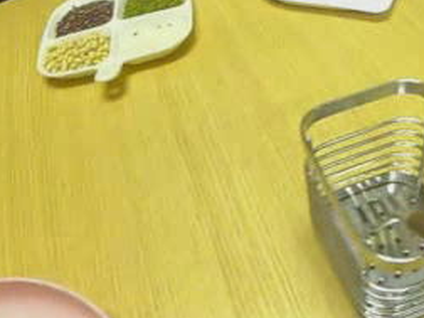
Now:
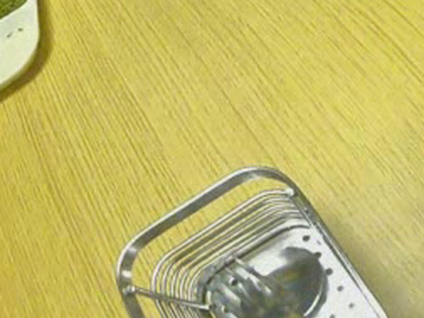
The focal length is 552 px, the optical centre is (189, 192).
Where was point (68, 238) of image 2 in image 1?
[186, 174]
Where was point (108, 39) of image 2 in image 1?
[247, 45]
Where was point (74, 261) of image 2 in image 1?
[189, 192]
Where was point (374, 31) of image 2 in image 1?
out of view
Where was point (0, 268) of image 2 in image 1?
[108, 190]
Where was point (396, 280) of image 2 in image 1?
out of view
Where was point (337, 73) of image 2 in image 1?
out of view
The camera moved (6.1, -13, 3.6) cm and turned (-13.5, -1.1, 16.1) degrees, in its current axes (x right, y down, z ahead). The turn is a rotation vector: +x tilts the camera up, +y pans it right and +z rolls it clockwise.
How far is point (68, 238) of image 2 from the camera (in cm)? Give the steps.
In image 1: (186, 174)
Lens distortion: too large to triangulate
Depth by eye ~ 32.2 cm
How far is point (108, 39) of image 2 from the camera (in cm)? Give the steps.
In image 1: (247, 45)
Lens distortion: too large to triangulate
Depth by eye ~ 36.4 cm
